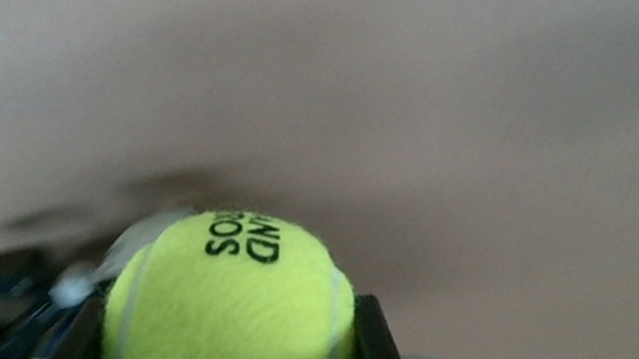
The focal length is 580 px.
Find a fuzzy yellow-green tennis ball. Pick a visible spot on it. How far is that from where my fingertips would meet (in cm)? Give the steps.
Where the fingertips would meet: pixel (232, 319), depth ≈ 16.4 cm
Fuzzy yellow-green tennis ball: pixel (230, 338), depth ≈ 12.4 cm
Forward = object depth - fingertip depth = 12.4 - 16.4 = -4.0 cm
Right of the fingertips ≈ 0.2 cm
Down from the fingertips ≈ -1.0 cm
Distance = √(forward² + right² + down²) = √((-4.0)² + 0.2² + (-1.0)²) = 4.1 cm
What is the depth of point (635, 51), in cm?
32.8
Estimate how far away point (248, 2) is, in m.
0.345
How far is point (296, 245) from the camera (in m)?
0.143
